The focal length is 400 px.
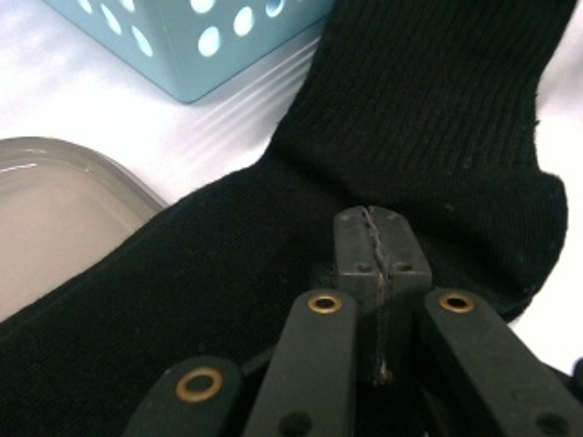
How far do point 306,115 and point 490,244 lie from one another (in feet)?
0.203

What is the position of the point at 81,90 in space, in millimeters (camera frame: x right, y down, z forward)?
(-73, -45, 144)

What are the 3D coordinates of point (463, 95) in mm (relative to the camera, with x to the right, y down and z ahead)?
(54, -38, 119)

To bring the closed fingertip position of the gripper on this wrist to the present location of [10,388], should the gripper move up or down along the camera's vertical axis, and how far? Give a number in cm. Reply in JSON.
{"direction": "down", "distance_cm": 2.5}

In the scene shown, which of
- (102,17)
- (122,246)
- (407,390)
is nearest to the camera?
(407,390)

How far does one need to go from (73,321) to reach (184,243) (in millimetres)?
28

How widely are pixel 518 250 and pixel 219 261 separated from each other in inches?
3.01

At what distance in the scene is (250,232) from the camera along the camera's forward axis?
3.94 inches

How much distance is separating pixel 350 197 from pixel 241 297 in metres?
0.039

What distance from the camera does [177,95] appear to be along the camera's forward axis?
0.453 ft

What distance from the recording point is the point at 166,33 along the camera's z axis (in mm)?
115

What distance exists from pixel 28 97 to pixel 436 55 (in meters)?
0.137

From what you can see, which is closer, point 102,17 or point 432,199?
point 432,199

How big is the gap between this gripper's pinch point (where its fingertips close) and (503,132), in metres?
0.056

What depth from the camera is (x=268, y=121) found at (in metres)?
0.140

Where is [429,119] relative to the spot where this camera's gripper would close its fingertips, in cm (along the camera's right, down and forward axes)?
(2.2, -3.7, 0.2)

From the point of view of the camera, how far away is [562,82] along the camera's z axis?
0.157 metres

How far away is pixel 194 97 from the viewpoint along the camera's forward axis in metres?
0.140

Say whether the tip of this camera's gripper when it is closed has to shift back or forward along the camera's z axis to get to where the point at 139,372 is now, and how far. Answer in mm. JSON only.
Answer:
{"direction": "back", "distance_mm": 29}

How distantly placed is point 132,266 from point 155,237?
0.033 feet

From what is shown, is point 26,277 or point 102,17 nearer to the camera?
point 26,277

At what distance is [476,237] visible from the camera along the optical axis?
3.87 inches

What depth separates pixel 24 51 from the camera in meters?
0.152

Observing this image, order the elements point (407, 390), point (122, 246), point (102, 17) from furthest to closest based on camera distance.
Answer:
point (102, 17) > point (122, 246) > point (407, 390)

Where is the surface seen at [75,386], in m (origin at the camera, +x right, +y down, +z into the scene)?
(-0.042, 0.033, 0.081)

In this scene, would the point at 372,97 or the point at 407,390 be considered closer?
the point at 407,390

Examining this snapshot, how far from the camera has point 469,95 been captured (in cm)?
11.9
